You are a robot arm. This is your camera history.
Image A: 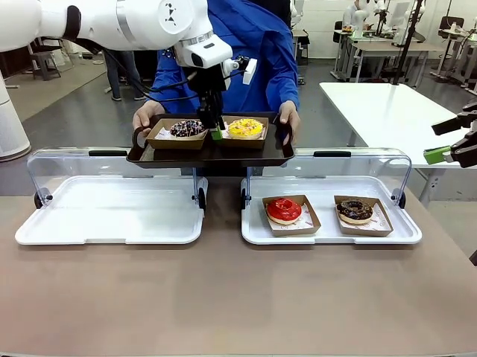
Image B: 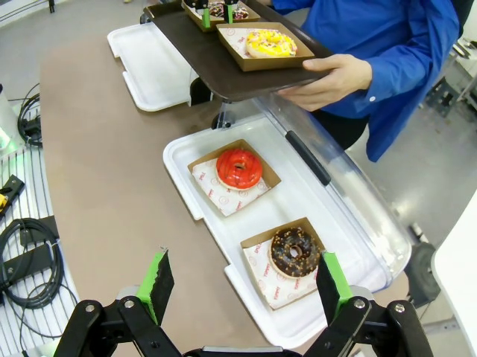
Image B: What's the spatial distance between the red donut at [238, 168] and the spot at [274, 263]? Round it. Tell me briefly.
Estimated: 0.2m.
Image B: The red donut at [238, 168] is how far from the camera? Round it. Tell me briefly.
0.5m or so.
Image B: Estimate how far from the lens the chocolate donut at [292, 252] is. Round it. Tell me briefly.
0.5m.
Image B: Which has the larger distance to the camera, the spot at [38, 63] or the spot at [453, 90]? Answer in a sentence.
The spot at [453, 90], it's more distant.
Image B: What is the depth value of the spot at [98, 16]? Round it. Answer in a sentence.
It's about 2.2m away.
